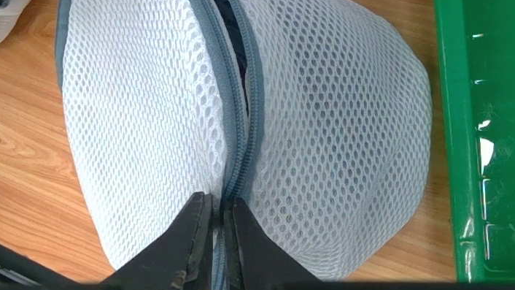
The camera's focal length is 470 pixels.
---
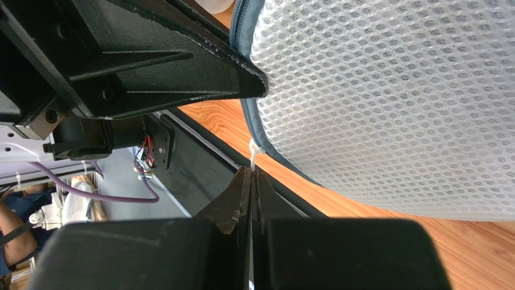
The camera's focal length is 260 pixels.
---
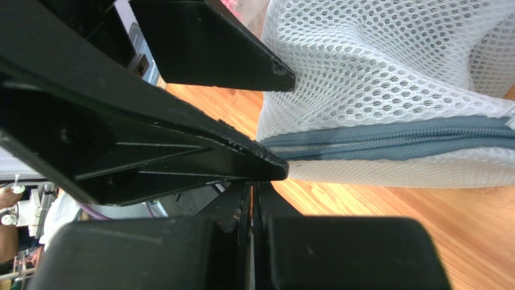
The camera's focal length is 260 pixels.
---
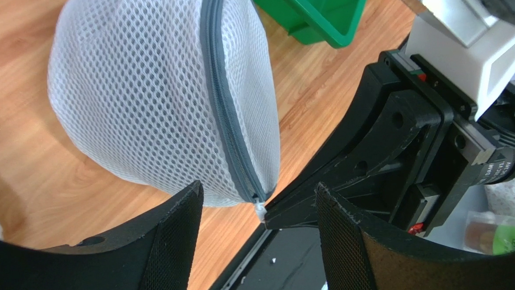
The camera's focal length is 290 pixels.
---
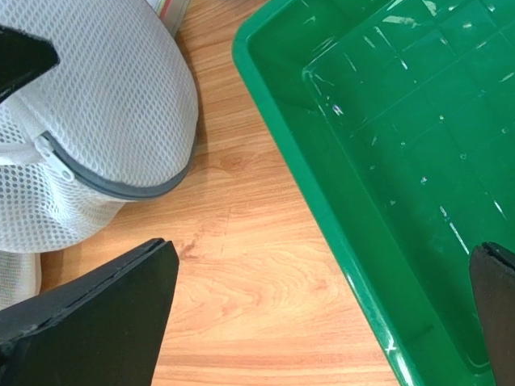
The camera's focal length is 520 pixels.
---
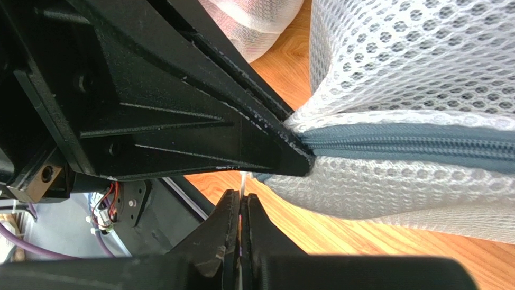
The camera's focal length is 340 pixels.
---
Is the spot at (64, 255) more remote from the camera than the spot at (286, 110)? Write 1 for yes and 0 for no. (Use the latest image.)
1
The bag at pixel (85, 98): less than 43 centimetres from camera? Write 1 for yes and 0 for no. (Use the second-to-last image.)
1
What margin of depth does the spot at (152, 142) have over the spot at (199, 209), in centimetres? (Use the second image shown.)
6.9
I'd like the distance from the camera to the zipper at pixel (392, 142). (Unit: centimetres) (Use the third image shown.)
10.4
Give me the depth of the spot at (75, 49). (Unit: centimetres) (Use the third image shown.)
6.5
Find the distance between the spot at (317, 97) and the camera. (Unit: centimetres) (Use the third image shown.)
12.2
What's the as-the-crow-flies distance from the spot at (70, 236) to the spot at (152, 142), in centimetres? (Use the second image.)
45.1
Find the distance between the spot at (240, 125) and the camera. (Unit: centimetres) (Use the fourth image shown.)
15.4
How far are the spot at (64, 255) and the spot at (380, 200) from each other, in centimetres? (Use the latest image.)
58.2
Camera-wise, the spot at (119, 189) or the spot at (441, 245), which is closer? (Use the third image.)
spot at (119, 189)
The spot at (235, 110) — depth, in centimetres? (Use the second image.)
30.9
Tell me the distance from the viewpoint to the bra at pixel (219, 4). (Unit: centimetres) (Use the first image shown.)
15.5
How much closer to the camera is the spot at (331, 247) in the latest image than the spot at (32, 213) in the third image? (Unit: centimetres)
81.9
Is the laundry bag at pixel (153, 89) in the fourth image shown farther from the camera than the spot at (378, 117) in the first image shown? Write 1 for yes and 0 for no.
0
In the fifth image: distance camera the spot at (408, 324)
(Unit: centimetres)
25.4
